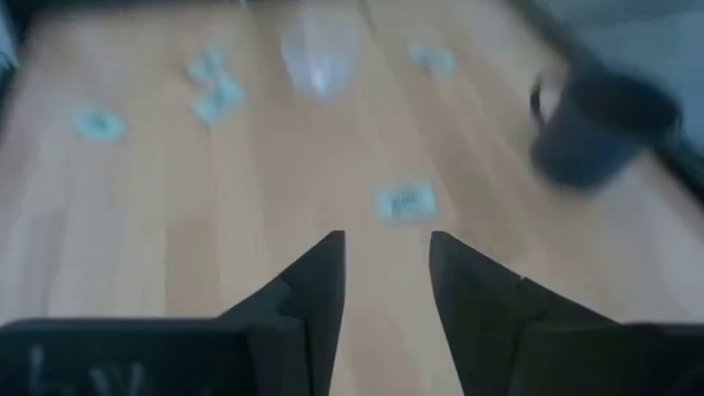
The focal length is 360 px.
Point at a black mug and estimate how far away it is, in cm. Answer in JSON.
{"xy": [617, 116], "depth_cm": 36.9}
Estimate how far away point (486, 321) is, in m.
0.069
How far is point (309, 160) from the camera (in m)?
0.389
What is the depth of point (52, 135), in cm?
40.0
